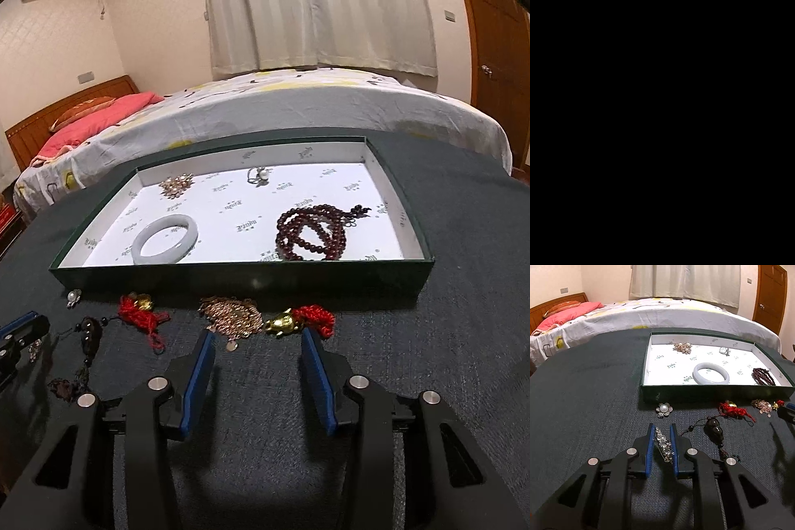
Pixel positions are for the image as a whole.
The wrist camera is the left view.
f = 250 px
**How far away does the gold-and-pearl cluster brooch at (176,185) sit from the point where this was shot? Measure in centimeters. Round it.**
30 centimeters

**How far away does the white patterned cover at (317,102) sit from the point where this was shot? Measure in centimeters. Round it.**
44 centimeters

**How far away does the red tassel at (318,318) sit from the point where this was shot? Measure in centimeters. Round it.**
14 centimeters

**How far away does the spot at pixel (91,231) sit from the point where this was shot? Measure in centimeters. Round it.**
25 centimeters

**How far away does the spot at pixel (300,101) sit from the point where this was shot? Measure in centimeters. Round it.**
45 centimeters

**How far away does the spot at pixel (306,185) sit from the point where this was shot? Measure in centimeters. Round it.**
26 centimeters

